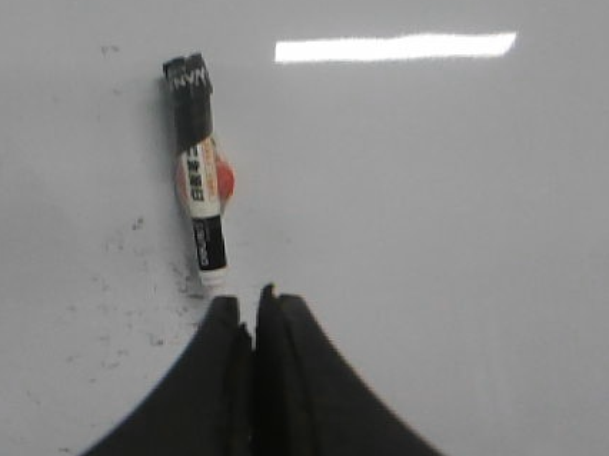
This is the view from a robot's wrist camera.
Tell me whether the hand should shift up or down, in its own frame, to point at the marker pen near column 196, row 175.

It's down.

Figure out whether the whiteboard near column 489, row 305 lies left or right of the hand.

Should be right.

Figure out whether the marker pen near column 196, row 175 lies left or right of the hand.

Should be left.

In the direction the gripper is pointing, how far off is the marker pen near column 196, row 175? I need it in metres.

About 0.222 metres, forward only.

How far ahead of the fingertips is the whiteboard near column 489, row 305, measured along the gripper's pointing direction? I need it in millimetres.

It's 234 millimetres.

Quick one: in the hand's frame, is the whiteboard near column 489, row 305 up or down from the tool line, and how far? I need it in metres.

The gripper should go 0.118 metres down.

